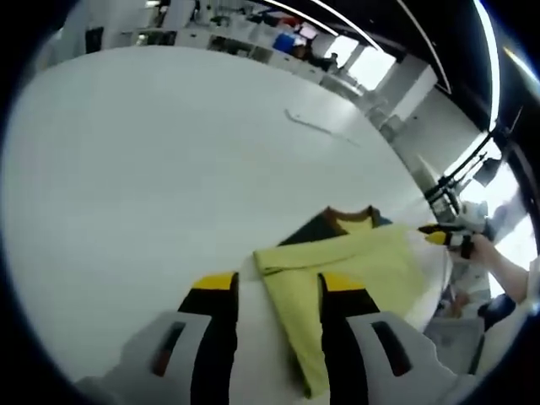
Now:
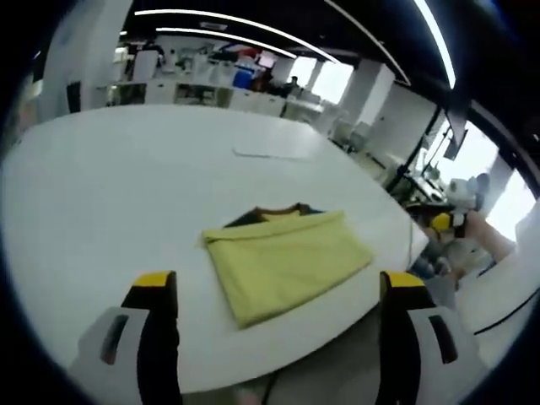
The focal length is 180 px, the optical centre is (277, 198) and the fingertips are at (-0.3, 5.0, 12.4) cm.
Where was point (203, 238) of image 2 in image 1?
[259, 268]
